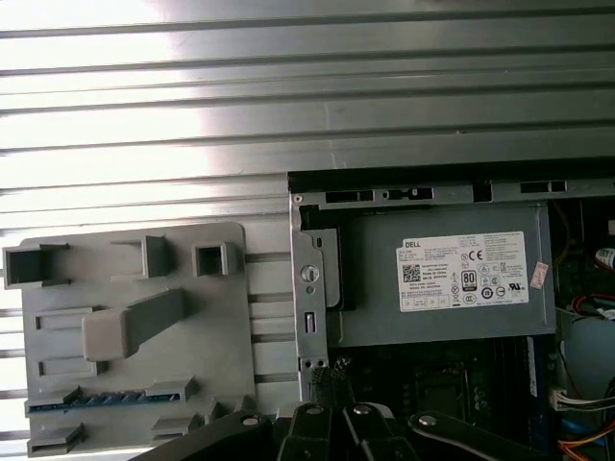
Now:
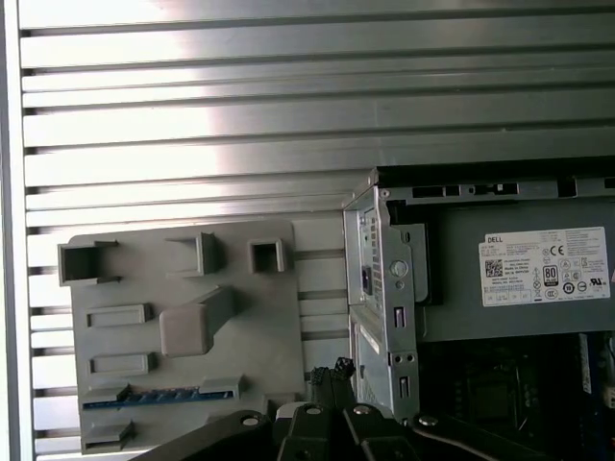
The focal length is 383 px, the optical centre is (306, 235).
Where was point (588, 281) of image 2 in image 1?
[507, 286]
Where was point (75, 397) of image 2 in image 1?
[25, 399]
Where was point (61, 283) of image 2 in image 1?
[7, 286]
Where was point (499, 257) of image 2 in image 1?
[416, 262]
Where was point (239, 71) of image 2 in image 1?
[192, 74]
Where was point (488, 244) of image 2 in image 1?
[406, 249]
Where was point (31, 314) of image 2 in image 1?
out of view
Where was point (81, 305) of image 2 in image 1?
[30, 308]
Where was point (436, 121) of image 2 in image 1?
[388, 124]
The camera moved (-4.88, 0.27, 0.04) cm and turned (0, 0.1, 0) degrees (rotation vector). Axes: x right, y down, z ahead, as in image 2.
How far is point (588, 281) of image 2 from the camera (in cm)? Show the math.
Match in image 1: (507, 286)
Lens distortion: small
Corrected for the turn = (507, 286) rotated by (0, -0.1, 0) degrees = (506, 286)
Shift in x = 506 − 588 = -82 px
Pixels from centre = 506 − 306 = 200 px
Depth = (focal length × move right − pixels from centre × move ahead) ÷ shift = (383 × (-4.88) − 200 × 0.04) ÷ (-82) = (-1869.04 − 8) ÷ (-82) = -1877.04 ÷ (-82) = 22.9 cm
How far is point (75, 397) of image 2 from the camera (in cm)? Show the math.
Match in image 1: (25, 399)
Lens distortion: small
Corrected for the turn = (25, 399) rotated by (0, -0.1, 0) degrees = (24, 399)
Shift in x = 24 − 75 = -51 px
Pixels from centre = 24 − 306 = -282 px
Depth = (focal length × move right − pixels from centre × move ahead) ÷ shift = (383 × (-4.88) − (-282) × 0.04) ÷ (-51) = (-1869.04 − (-11.28)) ÷ (-51) = -1857.76 ÷ (-51) = 36.4 cm
